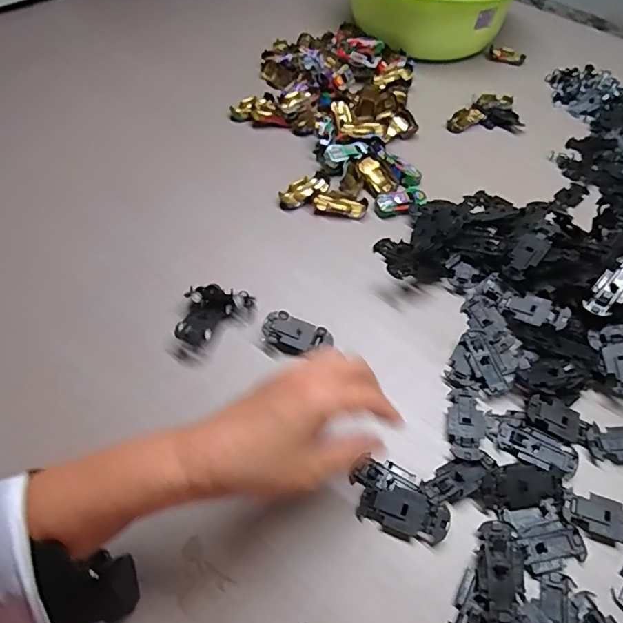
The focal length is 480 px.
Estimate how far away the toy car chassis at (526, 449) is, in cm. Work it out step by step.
Edge pixels: (485, 415), (576, 472)
Real span ≈ 8.8 cm
Span in the image = √((576 − 485)² + (472 − 415)²) = 107 px
Distance from the camera = focal length × real span ÷ span in the image = 480 × 8.8 ÷ 107 = 39.5 cm
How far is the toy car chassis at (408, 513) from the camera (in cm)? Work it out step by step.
Edge pixels: (361, 495), (447, 532)
Real span ≈ 6.9 cm
Span in the image = √((447 − 361)² + (532 − 495)²) = 94 px
Distance from the camera = focal length × real span ÷ span in the image = 480 × 6.9 ÷ 94 = 35.2 cm
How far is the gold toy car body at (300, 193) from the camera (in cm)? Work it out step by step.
Edge pixels: (279, 203), (329, 178)
Real span ≈ 6.8 cm
Span in the image = √((329 − 279)² + (203 − 178)²) = 56 px
Distance from the camera = focal length × real span ÷ span in the image = 480 × 6.8 ÷ 56 = 58.3 cm
